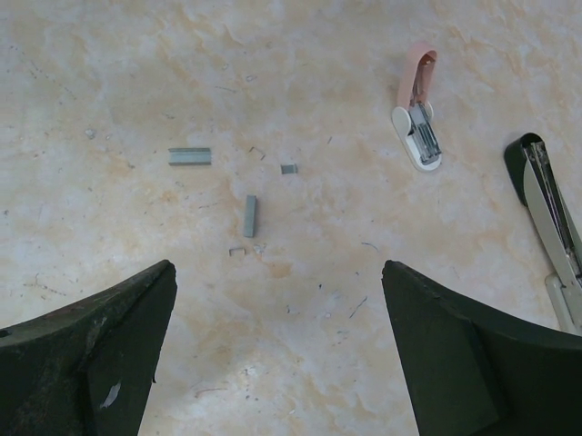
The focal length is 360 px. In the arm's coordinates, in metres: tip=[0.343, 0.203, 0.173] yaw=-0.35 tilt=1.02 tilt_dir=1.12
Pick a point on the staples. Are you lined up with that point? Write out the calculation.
Staples: at (189, 157)
Where the gripper would land if lowered vertically: (252, 270)
Gap right in the picture ≈ -0.056 m
Gap up in the picture ≈ 0.096 m
Picture right, in the arm's axes = (cos(yaw), sin(yaw)) = (cos(-0.35), sin(-0.35)) = (0.939, -0.343)
Picture up, in the arm's axes = (-sin(yaw), cos(yaw)) = (0.343, 0.939)
Move = gap right * picture right + gap up * picture up = -0.056 * (0.939, -0.343) + 0.096 * (0.343, 0.939) = (-0.020, 0.109) m
Goal = tip + move = (0.343, 0.203) + (-0.020, 0.109) = (0.323, 0.312) m
Length of the move = sqrt((-0.020)^2 + 0.109^2) = 0.111 m
Lined up (within 0.02 m)? 0.111 >= 0.02, so no
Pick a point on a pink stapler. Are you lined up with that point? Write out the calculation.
Pink stapler: at (416, 118)
Where the gripper would land if lowered vertically: (252, 270)
Gap right in the picture ≈ 0.143 m
Gap up in the picture ≈ 0.136 m
Picture right, in the arm's axes = (cos(yaw), sin(yaw)) = (cos(-0.35), sin(-0.35)) = (0.939, -0.343)
Picture up, in the arm's axes = (-sin(yaw), cos(yaw)) = (0.343, 0.939)
Move = gap right * picture right + gap up * picture up = 0.143 * (0.939, -0.343) + 0.136 * (0.343, 0.939) = (0.181, 0.079) m
Goal = tip + move = (0.343, 0.203) + (0.181, 0.079) = (0.524, 0.282) m
Length of the move = sqrt(0.181^2 + 0.079^2) = 0.197 m
Lined up (within 0.02 m)? 0.197 >= 0.02, so no
